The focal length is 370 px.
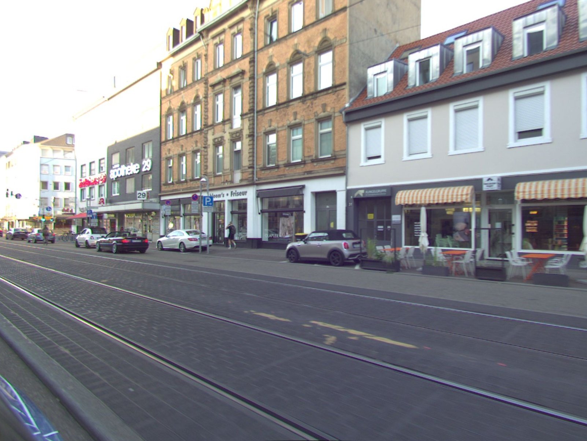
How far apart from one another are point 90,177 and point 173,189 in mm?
21418

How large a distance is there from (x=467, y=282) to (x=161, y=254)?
1813 cm

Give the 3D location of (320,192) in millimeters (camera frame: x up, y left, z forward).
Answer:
(1573, -1572, 21081)

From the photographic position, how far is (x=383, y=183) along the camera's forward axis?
17.7m

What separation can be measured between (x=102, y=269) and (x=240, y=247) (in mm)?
13015

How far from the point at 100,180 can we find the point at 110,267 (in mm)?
36018

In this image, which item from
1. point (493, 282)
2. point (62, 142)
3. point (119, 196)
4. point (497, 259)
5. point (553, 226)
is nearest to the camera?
point (493, 282)

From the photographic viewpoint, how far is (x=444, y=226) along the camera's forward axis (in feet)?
68.2

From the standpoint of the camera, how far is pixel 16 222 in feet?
256

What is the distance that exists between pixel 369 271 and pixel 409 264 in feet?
6.61

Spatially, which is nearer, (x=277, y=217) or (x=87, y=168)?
(x=277, y=217)

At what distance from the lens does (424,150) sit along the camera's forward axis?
1649 cm

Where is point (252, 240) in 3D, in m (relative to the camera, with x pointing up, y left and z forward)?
(-1.26, 2.65, 24.42)

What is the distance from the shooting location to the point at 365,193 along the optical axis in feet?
60.1

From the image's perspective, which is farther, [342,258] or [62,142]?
[62,142]

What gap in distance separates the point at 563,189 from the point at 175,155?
1114 inches

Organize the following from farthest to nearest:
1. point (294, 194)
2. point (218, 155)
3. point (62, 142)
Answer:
point (62, 142), point (218, 155), point (294, 194)

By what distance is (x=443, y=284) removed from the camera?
31.5 feet

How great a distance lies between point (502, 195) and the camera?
624 inches

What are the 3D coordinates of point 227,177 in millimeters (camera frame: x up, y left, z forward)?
(3020, 4741, 26670)

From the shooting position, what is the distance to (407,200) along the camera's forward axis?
16313 millimetres

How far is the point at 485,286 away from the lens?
911 centimetres

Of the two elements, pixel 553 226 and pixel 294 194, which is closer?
pixel 553 226
